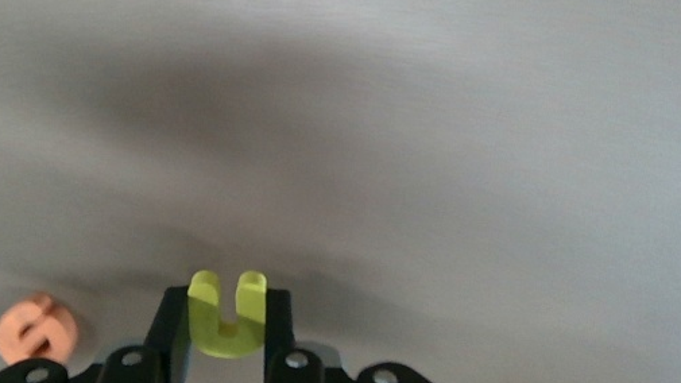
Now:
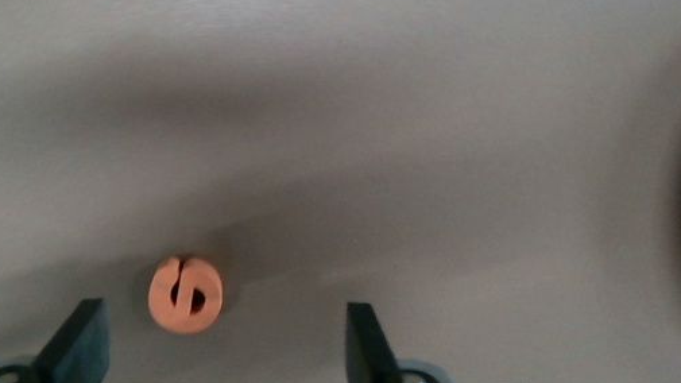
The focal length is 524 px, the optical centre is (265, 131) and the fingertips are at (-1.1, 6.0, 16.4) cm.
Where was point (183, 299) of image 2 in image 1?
[30, 341]
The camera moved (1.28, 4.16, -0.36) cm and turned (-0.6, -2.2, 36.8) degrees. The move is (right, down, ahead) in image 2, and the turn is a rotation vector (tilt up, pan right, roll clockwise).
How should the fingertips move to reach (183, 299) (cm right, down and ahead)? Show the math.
Same point in image 1: (30, 341)
Lens distortion: small
Without the rotation = (30, 341) rotated by (0.6, 2.2, -36.8) degrees = (221, 424)
Disparity in y = 424 - 299 = 125 px
Pixels from centre = 424 - 131 = 293 px
Depth = (focal length * move down - pixels from centre * move ahead) / disparity = (524 * 4.16 - 293 * (-0.36)) / 125 = (2179.84 - (-105.48)) / 125 = 2285.32 / 125 = 18.3 cm
Right of the camera = (x - centre x) * depth / focal length = (183 - 265) * 18.3 / 524 = -2.9 cm
Down from the camera = (y - centre y) * depth / focal length = (299 - 131) * 18.3 / 524 = 5.9 cm
From the fingertips = (right, down, depth) - fingertips = (-2.9, 5.9, 18.3) - (-1.1, 6.0, 16.4) = (-1.8, -0.1, 1.9) cm
Between the fingers? no
